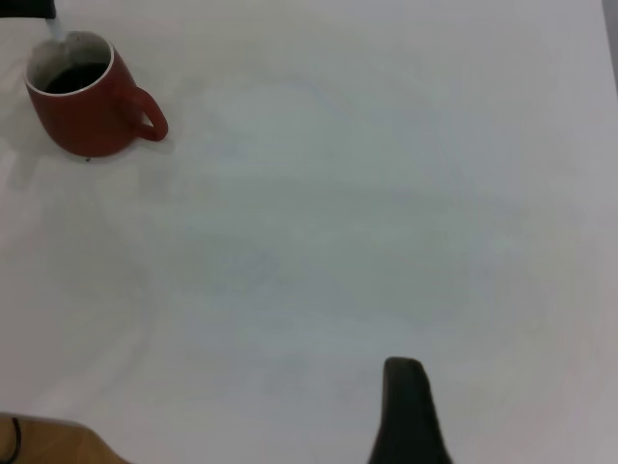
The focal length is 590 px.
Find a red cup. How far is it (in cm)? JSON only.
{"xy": [93, 121], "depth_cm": 53.6}
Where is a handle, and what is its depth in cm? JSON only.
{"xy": [136, 96], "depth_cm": 53.4}
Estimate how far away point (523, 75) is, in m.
0.618
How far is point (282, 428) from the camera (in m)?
0.448
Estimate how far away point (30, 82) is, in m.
0.526
